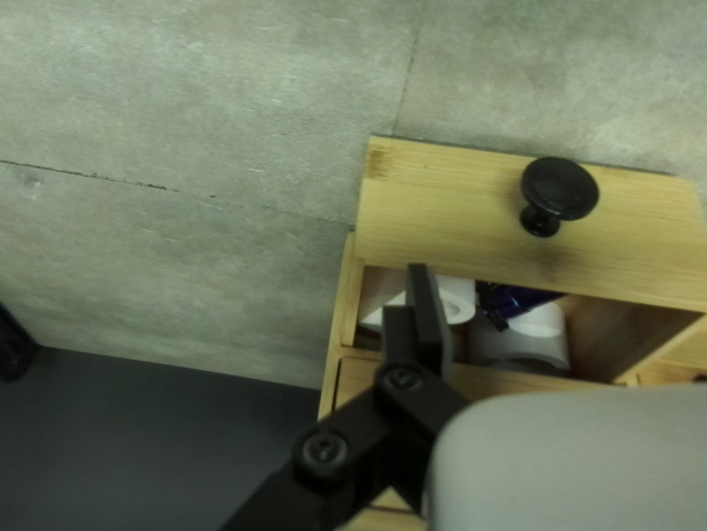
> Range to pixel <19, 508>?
About 51.6 centimetres.
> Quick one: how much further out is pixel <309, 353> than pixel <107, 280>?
About 7.4 centimetres.
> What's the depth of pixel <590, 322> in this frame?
About 32.2 centimetres.
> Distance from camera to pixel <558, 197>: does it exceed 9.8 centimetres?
Yes.
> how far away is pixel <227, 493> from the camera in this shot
About 54.1 centimetres.
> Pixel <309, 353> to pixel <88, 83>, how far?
About 30.8 centimetres.
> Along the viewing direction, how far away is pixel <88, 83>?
About 25.3 centimetres.
